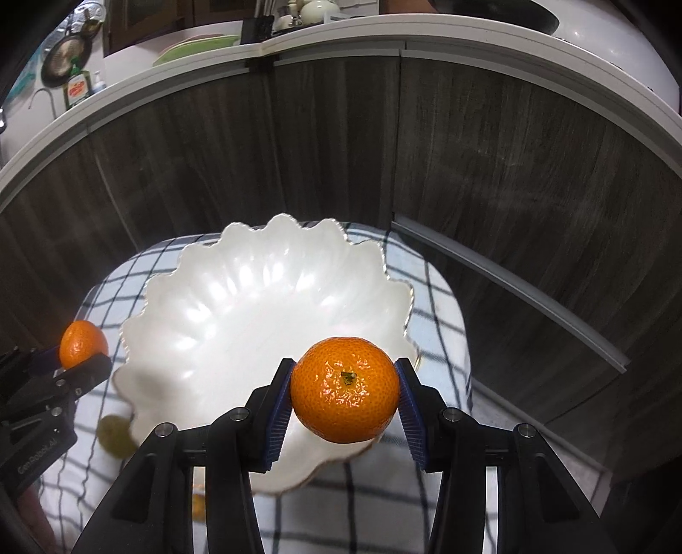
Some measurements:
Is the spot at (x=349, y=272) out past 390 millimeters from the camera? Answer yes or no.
no
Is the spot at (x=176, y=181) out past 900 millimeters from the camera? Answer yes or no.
no
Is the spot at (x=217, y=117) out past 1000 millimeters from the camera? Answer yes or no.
no
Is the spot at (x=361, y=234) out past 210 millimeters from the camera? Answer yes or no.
yes
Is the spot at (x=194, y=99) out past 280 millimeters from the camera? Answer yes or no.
yes
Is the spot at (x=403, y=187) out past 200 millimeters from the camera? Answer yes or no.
yes
